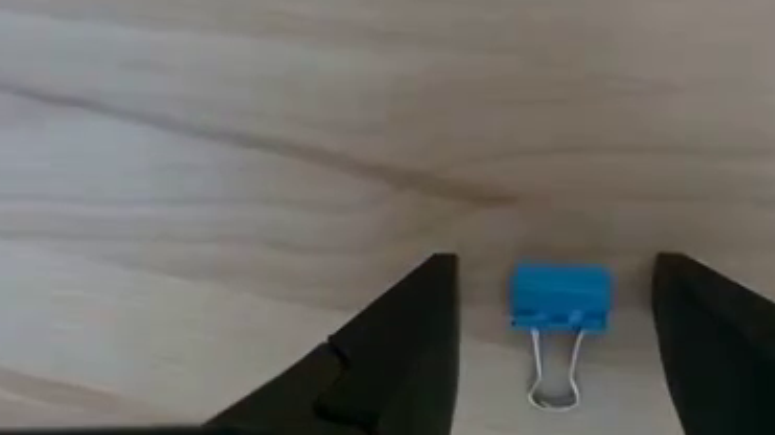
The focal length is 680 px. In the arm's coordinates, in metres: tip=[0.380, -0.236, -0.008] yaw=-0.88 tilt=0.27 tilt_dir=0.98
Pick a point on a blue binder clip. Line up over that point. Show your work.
Blue binder clip: at (560, 293)
Where the gripper would land: (552, 276)
Gap right in the image ≈ 0.001 m
Gap up in the image ≈ 0.001 m
Image right, in the arm's axes = (cos(yaw), sin(yaw)) = (cos(-0.88), sin(-0.88)) = (0.637, -0.771)
Image up, in the arm's axes = (-sin(yaw), cos(yaw)) = (0.771, 0.637)
Move = gap right × image right + gap up × image up = 0.001 × (0.637, -0.771) + 0.001 × (0.771, 0.637) = (0.001, 0.000) m
Goal = tip + move = (0.380, -0.236) + (0.001, 0.000) = (0.381, -0.236) m
Length of the move = √(0.001² + 0.000²) = 0.001 m
Lined up already (within 0.02 m)? 0.001 < 0.02, so yes
